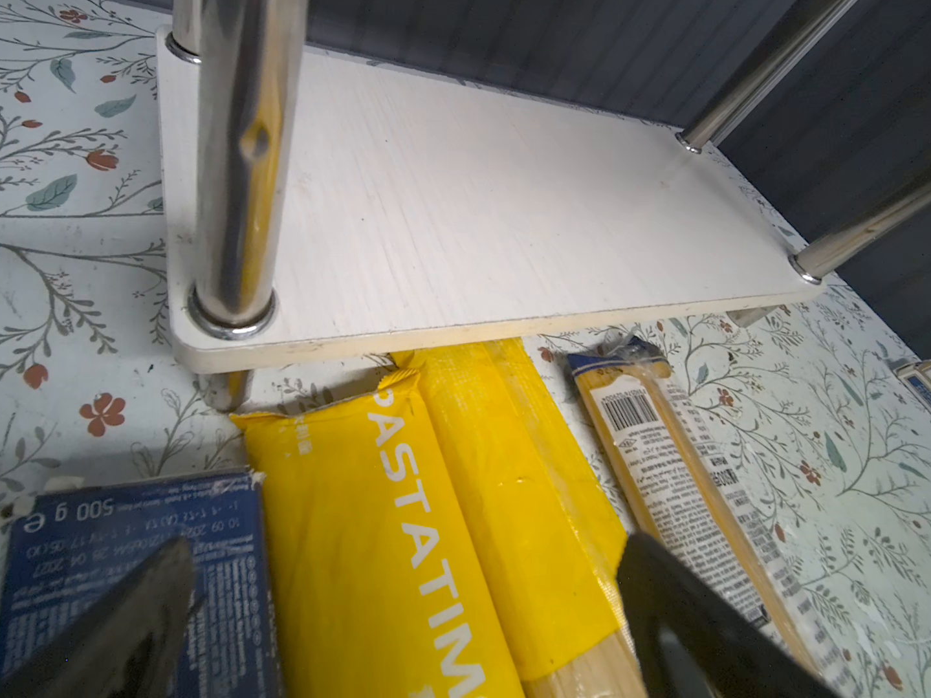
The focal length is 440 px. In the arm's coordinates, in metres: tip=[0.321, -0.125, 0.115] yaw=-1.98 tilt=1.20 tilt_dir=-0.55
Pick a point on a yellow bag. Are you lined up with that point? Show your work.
Yellow bag: pixel (386, 615)
Spot straight below the gripper: (331, 610)
Error right in the image ≈ 0.019 m
Error up in the image ≈ -0.001 m
Image right, in the arm's axes = (cos(yaw), sin(yaw)) = (cos(-1.98), sin(-1.98)) = (-0.398, -0.917)
Image up, in the arm's axes = (-sin(yaw), cos(yaw)) = (0.917, -0.398)
Move = error right * image right + error up * image up = 0.019 * (-0.398, -0.917) + (-0.001) * (0.917, -0.398) = (-0.008, -0.017) m
Target = tip + move = (0.321, -0.125) + (-0.008, -0.017) = (0.313, -0.142) m
Length of the move = sqrt((-0.008)^2 + (-0.017)^2) = 0.019 m
Lined up (within 0.02 m)? 0.019 < 0.02, so yes
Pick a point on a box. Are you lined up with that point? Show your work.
Box: pixel (88, 532)
Spot straight below the gripper: (331, 610)
Error right in the image ≈ -0.078 m
Error up in the image ≈ 0.014 m
Image right, in the arm's axes = (cos(yaw), sin(yaw)) = (cos(-1.98), sin(-1.98)) = (-0.398, -0.917)
Image up, in the arm's axes = (-sin(yaw), cos(yaw)) = (0.917, -0.398)
Move = error right * image right + error up * image up = -0.078 * (-0.398, -0.917) + 0.014 * (0.917, -0.398) = (0.044, 0.066) m
Target = tip + move = (0.321, -0.125) + (0.044, 0.066) = (0.365, -0.059) m
Length of the move = sqrt(0.044^2 + 0.066^2) = 0.079 m
Lined up (within 0.02 m)? 0.079 >= 0.02, so no
